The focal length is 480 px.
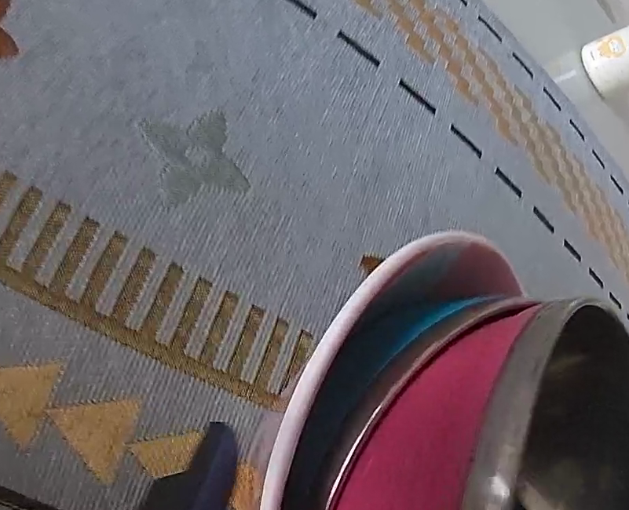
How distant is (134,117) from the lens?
0.16 meters

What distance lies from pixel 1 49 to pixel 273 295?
0.14 metres

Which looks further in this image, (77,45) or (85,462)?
(77,45)

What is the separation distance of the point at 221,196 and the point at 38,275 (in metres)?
0.07

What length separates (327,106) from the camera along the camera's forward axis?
0.20 meters

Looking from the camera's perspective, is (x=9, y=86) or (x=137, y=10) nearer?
(x=9, y=86)

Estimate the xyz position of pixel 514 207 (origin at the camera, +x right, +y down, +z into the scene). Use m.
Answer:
(0.119, -0.031, 0.272)

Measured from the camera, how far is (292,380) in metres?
0.17

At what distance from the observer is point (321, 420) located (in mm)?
99

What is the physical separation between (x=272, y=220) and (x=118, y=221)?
56 millimetres

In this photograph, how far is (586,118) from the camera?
38.6cm

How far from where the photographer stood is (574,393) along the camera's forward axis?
144 mm

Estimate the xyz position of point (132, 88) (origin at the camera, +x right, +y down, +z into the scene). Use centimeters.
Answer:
(-6.5, -6.1, 15.7)

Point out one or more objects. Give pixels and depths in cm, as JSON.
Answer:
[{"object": "tablecloth", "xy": [99, 100], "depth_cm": 15.0}]

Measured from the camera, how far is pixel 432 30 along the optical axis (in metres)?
0.27

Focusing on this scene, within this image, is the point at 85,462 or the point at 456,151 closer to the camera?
the point at 85,462

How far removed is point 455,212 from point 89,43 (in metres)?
0.18

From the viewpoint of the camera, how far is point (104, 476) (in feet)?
0.41
